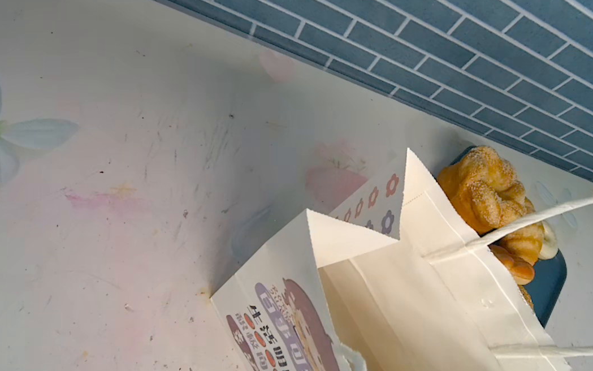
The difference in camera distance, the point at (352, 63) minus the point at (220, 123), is 9.2 centimetres.
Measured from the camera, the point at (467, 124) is 69.2 centimetres away.
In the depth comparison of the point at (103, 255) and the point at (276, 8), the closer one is the point at (103, 255).
